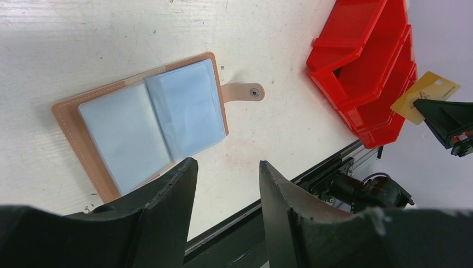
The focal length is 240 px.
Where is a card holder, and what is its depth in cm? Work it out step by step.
Location: (146, 120)
Edge pixels: (77, 155), (218, 82)
Span in the image = √((218 - 77)² + (155 - 82)²) = 159 px
Physical span ≈ 15.3 cm
Depth = focal length · physical span / span in the image = 240 · 15.3 / 159 = 23.1 cm
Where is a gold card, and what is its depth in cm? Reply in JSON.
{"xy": [432, 87], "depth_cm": 39.2}
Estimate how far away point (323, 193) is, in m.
0.554
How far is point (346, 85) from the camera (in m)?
0.435
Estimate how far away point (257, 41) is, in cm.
30.4
